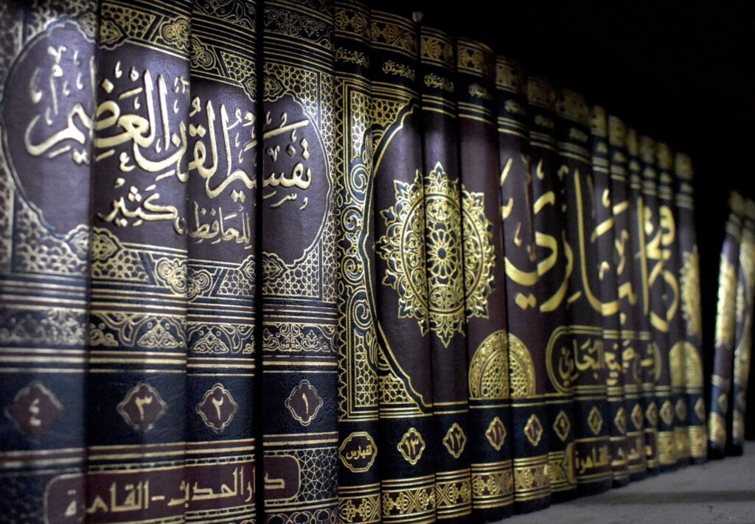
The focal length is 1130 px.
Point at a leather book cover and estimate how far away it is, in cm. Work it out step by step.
Position in the image: (522, 294)
Endpoints: (506, 60), (533, 509)
Span in the image = sqrt((533 - 506)**2 + (509 - 60)**2) = 450 px
Real span ~ 24.5 cm
Depth = focal length * real span / span in the image = 1130 * 24.5 / 450 = 61.5 cm
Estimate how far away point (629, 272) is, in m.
0.724
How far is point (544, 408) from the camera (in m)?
0.614
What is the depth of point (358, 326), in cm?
53.3
